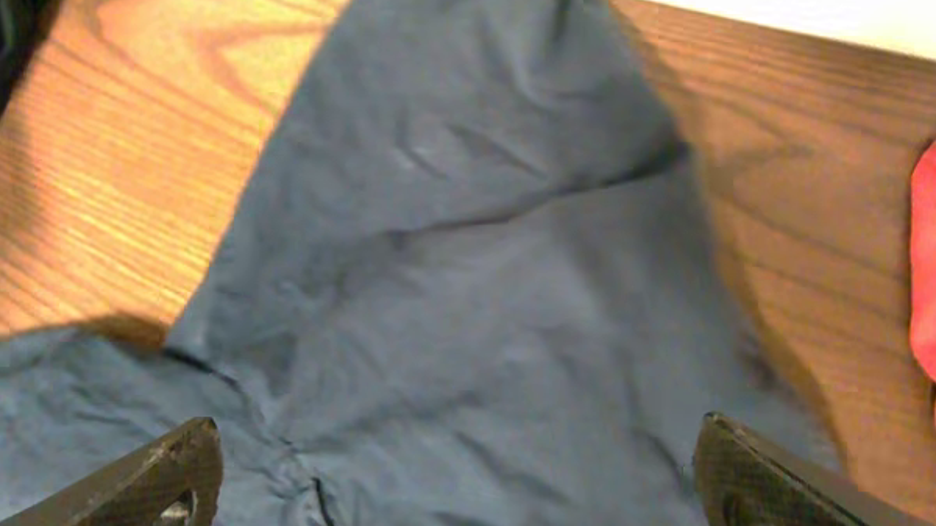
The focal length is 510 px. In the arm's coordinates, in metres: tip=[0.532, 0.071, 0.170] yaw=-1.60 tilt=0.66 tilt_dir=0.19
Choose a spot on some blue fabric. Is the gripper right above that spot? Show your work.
Blue fabric: pixel (475, 305)
Going straight down, the gripper lands at: (511, 409)
Gap right in the picture ~ -0.019 m
Gap up in the picture ~ 0.055 m
Picture right, in the arm's axes = (cos(yaw), sin(yaw)) = (cos(-1.60), sin(-1.60)) = (-0.029, -1.000)
Picture up, in the arm's axes = (-sin(yaw), cos(yaw)) = (1.000, -0.029)
Move = gap right * picture right + gap up * picture up = -0.019 * (-0.029, -1.000) + 0.055 * (1.000, -0.029) = (0.056, 0.017) m
New position = tip + move = (0.532, 0.071) + (0.056, 0.017) = (0.588, 0.088) m
Distance to move = sqrt(0.056**2 + 0.017**2) = 0.059 m
Lined up (within 0.02 m)? 0.059 >= 0.02, so no
